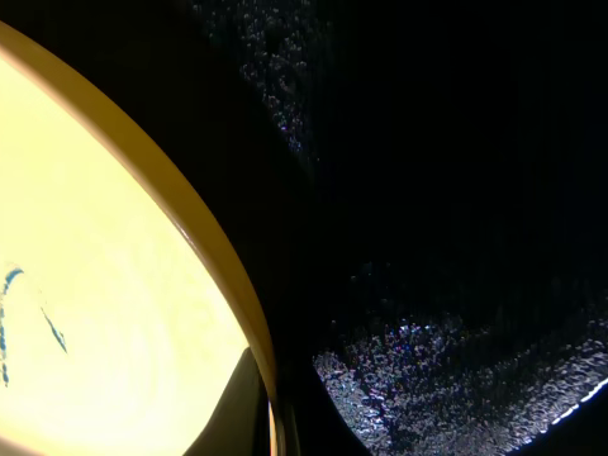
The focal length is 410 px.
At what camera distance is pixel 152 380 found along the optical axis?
11.2 cm

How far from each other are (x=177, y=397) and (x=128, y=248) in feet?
0.16

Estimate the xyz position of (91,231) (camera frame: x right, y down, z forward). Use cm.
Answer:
(-5.0, 0.1, 9.3)

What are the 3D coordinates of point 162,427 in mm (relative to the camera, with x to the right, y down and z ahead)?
(-44, 62, 123)

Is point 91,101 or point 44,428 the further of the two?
point 44,428

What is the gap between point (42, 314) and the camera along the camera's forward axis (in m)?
0.11

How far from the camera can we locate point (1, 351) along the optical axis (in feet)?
0.40

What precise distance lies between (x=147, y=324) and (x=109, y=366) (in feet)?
0.08

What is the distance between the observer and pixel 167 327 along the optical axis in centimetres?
10.1

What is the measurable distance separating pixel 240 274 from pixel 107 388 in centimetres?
6.7

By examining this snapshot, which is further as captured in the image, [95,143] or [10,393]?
[10,393]

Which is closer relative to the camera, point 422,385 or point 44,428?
point 422,385

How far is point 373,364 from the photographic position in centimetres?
10.1

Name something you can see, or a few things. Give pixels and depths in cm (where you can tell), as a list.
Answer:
- black tray (470,190)
- yellow plate (53,255): 9.9 cm

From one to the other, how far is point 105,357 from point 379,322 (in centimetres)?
7.7

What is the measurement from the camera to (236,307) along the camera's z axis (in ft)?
0.28

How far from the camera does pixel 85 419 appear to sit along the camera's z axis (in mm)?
129

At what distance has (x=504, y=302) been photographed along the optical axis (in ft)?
0.28
